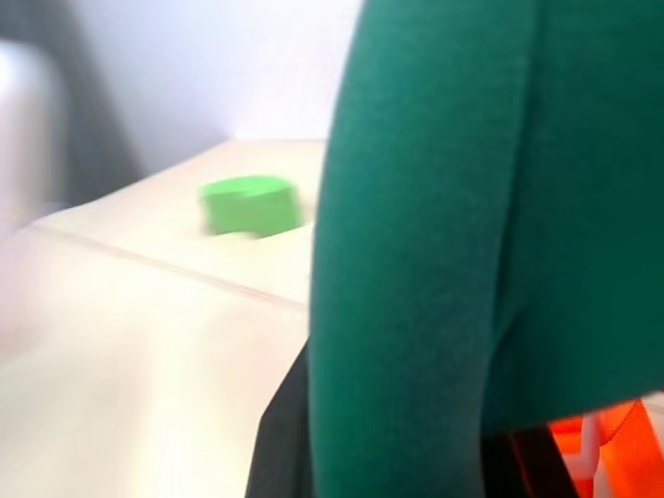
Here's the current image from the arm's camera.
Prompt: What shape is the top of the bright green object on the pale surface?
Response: rounded, like an oval

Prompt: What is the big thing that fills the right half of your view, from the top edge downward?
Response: dark green fabric

Prompt: Estimate depth: the point seen at (x=455, y=213). In centimetres, please. Number only.
Response: 5.1

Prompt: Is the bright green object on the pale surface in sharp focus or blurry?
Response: blurry

